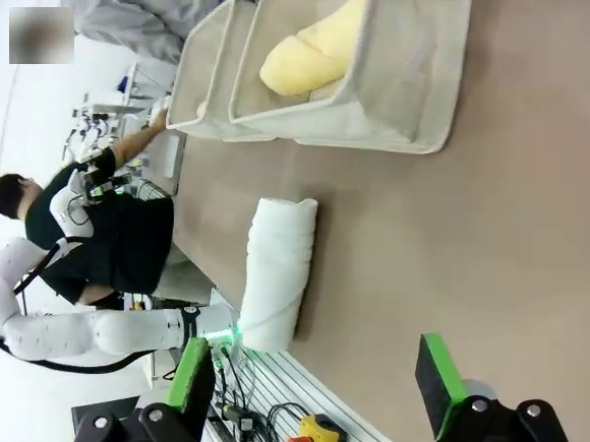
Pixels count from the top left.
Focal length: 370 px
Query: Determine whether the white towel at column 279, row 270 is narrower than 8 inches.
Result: Yes.
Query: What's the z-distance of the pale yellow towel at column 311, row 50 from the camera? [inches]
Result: 15.9 inches.
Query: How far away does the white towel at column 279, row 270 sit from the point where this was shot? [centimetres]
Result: 47.0 centimetres.
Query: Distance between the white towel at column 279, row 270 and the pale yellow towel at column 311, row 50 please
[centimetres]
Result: 28.1 centimetres.
